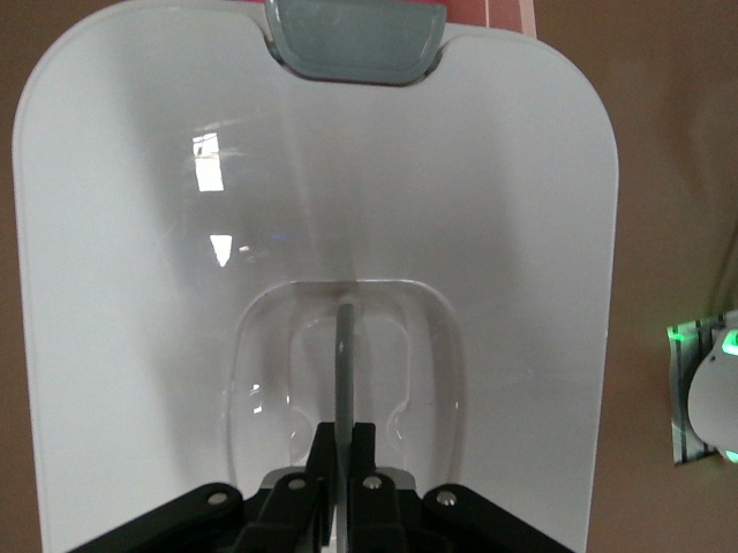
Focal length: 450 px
**Question:** Give a pixel on the lid, and its distance along the optical axis in millimetres. If something is missing from the image, reply "n/a".
**Answer:** x=173, y=287, 181 mm

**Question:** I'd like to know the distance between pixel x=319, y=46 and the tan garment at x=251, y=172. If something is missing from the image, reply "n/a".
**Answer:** n/a

**Question:** Now find how far pixel x=678, y=258 is from pixel x=63, y=478.
**Answer:** 643 mm

